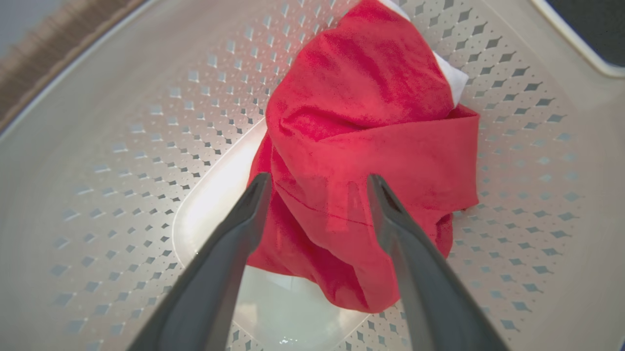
is the red clothing @ (361,146) closer than 10cm to the camera
No.
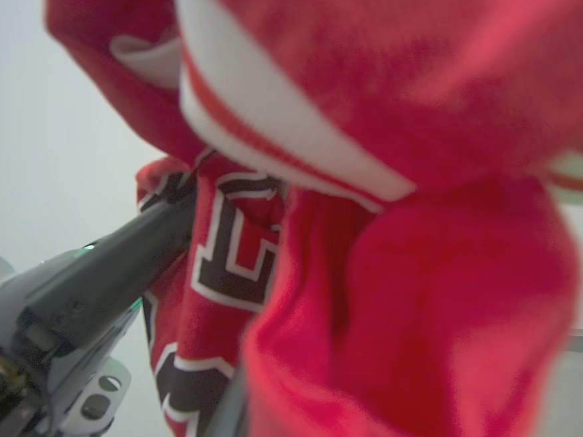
is pixel (18,183) closer than 160cm to the camera
Yes.
